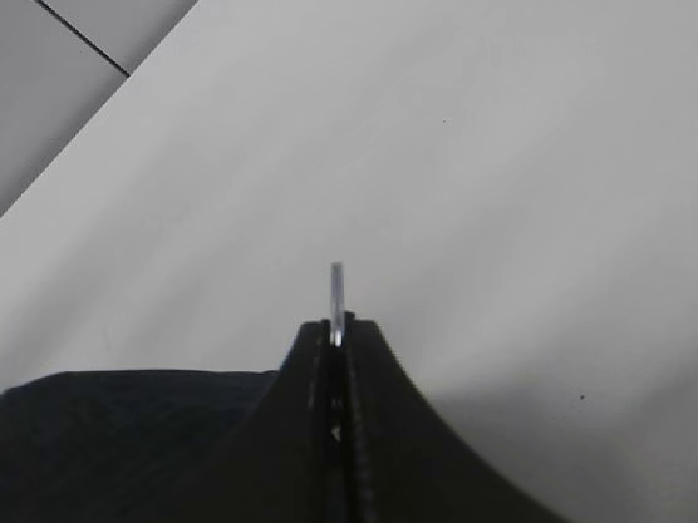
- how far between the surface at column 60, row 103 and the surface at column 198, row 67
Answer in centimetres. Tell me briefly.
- It comes to 18 centimetres.
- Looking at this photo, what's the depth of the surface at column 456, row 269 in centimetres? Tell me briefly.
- Close to 32 centimetres.
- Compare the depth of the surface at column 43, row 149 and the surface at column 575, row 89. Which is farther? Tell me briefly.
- The surface at column 43, row 149 is further away.
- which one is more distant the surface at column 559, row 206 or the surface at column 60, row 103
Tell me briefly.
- The surface at column 60, row 103 is deeper.
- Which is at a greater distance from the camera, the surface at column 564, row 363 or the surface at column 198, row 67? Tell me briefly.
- The surface at column 198, row 67 lies farther out.
